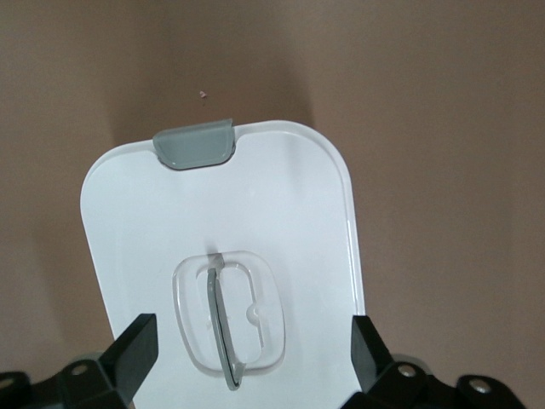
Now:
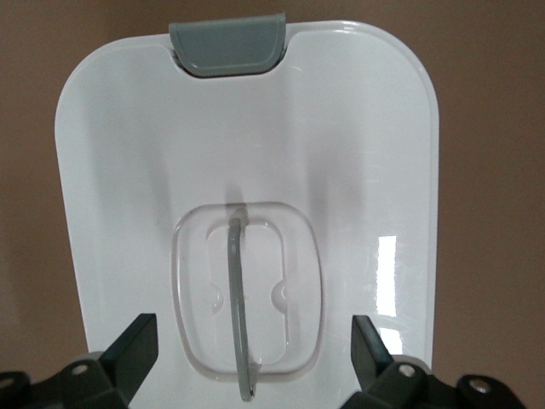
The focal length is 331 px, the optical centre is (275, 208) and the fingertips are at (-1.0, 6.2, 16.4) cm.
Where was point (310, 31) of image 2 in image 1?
[250, 133]
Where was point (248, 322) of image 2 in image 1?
[232, 334]
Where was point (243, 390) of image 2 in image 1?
[229, 382]
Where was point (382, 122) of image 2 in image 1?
[309, 192]
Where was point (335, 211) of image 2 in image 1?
[284, 254]
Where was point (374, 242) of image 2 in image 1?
[314, 273]
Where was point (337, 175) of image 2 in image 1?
[282, 229]
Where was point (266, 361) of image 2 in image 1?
[248, 361]
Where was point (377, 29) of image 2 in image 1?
[299, 125]
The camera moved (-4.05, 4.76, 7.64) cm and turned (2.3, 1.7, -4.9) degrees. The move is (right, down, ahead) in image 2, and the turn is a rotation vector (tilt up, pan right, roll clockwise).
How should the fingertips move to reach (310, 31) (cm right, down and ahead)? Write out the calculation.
In image 1: (250, 133)
Lens distortion: small
Corrected for the turn = (250, 133) rotated by (-2.3, -1.7, 4.9) degrees = (246, 144)
Parallax in y = 144 − 31 = 113 px
Pixels from centre = 144 − 208 = -64 px
Depth = (focal length × move down − pixels from centre × move ahead) / parallax = (331 × 4.76 − (-64) × 7.64) / 113 = (1575.56 − (-488.96)) / 113 = 2064.52 / 113 = 18.3 cm
Right of the camera = (x − centre x) × depth / focal length = (310 − 275) × 18.3 / 331 = 1.9 cm
Down from the camera = (y − centre y) × depth / focal length = (31 − 208) × 18.3 / 331 = -9.8 cm
From the fingertips = (right, down, depth) − fingertips = (1.9, -9.8, 18.3) − (-1.0, 6.2, 16.4) = (2.9, -16.0, 1.9) cm
Between the fingers? no
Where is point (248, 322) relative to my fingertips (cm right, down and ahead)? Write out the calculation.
In image 1: (232, 334)
Lens distortion: small
Corrected for the turn = (232, 334) rotated by (-2.3, -1.7, 4.9) degrees = (210, 345)
Parallax in x = 210 − 248 = -38 px
Pixels from centre = 210 − 275 = -65 px
Depth = (focal length × move right − pixels from centre × move ahead) / parallax = (331 × (-4.05) − (-65) × 7.64) / (-38) = (-1340.55 − (-496.6)) / (-38) = -843.95 / (-38) = 22.2 cm
Right of the camera = (x − centre x) × depth / focal length = (248 − 275) × 22.2 / 331 = -1.8 cm
Down from the camera = (y − centre y) × depth / focal length = (322 − 208) × 22.2 / 331 = 7.6 cm
From the fingertips = (right, down, depth) − fingertips = (-1.8, 7.6, 22.2) − (-1.0, 6.2, 16.4) = (-0.8, 1.4, 5.8) cm
Between the fingers? no
